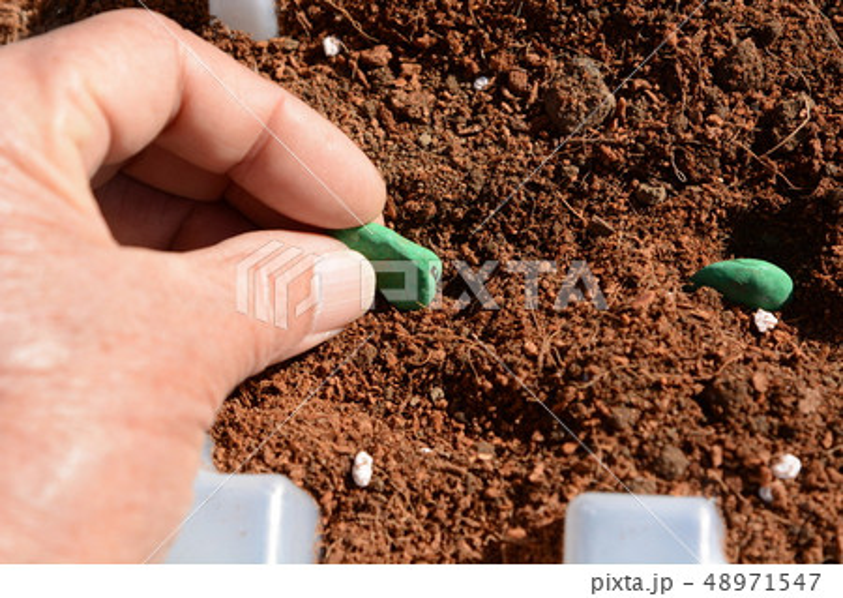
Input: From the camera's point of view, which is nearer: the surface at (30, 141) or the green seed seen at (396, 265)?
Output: The surface at (30, 141).
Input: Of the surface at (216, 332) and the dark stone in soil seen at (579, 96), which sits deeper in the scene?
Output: The dark stone in soil seen at (579, 96).
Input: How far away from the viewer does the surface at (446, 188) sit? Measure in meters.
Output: Around 0.191 m.
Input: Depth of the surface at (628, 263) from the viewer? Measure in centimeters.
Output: Around 18.5 cm.
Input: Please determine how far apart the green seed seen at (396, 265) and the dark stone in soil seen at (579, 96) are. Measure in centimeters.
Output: Around 4.7 cm.
